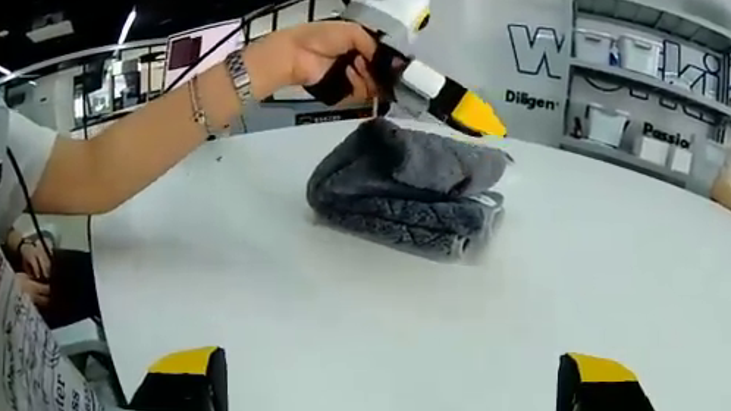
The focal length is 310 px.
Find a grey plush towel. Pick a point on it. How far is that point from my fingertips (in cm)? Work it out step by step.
Where the fingertips would meet: at (418, 333), depth: about 12.8 cm
Grey plush towel: at (410, 190), depth: about 30.0 cm
Forward = object depth - fingertip depth = 30.0 - 12.8 = 17.2 cm
Right of the fingertips: about 0.6 cm
Down from the fingertips: about -7.1 cm
Total distance = sqrt(forward^2 + right^2 + down^2) = sqrt(17.2^2 + 0.6^2 + (-7.1)^2) = 18.6 cm
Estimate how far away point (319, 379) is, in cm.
14.9
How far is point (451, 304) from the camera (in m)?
0.220
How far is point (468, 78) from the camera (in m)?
2.627
